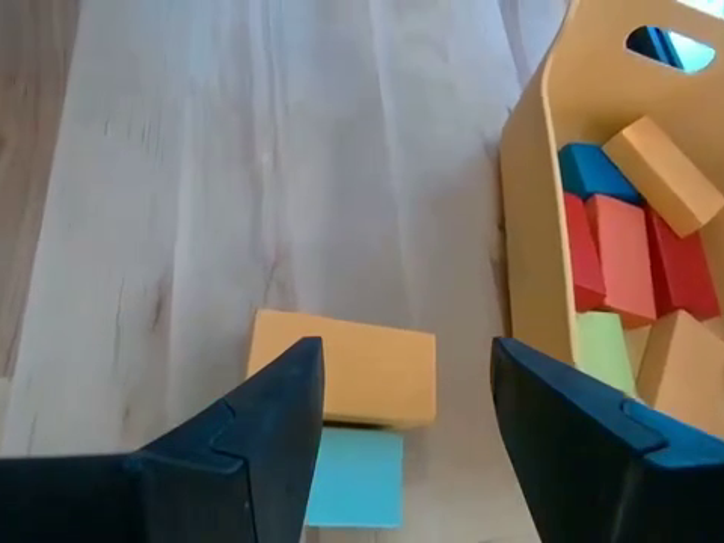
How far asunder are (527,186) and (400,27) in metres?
0.125

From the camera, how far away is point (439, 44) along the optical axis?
0.273 metres

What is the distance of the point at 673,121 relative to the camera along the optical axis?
0.822ft

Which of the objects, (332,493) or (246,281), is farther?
(246,281)

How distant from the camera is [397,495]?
0.154 metres

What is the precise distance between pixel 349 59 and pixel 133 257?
14.5 centimetres

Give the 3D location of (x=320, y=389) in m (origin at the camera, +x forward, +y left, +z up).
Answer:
(0.099, 0.008, -0.024)

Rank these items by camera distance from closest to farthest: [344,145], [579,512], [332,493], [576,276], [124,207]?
[579,512] → [332,493] → [124,207] → [576,276] → [344,145]

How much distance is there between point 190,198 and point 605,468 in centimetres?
17.0

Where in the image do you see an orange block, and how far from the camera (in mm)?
(344,370), 152 mm

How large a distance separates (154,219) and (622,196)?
21.7cm

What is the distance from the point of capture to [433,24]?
279 mm

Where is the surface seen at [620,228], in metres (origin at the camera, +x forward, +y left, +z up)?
(0.232, -0.123, 0.021)

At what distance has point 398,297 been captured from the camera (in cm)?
20.2

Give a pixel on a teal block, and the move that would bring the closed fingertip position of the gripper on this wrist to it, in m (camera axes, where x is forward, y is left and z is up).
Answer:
(355, 475), offset (0.044, 0.014, -0.045)

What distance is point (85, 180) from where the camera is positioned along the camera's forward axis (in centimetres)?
18.0

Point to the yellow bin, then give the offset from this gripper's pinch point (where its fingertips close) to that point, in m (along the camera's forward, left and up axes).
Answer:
(539, 227), offset (0.082, -0.058, 0.036)

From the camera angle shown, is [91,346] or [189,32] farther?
[189,32]

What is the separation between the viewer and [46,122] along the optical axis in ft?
0.604

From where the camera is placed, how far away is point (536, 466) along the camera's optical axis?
0.272 ft
